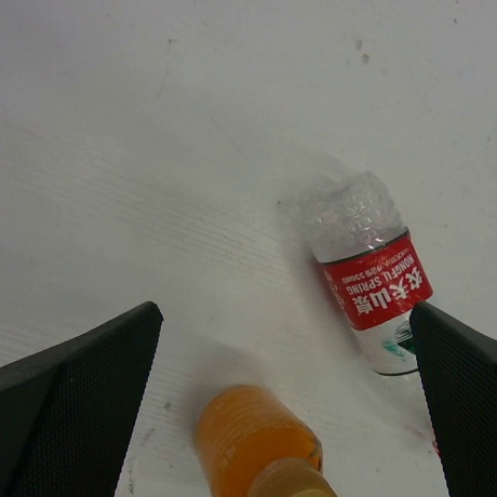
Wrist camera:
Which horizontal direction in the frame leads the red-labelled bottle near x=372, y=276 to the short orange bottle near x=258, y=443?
left
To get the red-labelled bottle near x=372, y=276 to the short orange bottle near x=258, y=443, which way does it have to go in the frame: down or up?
down
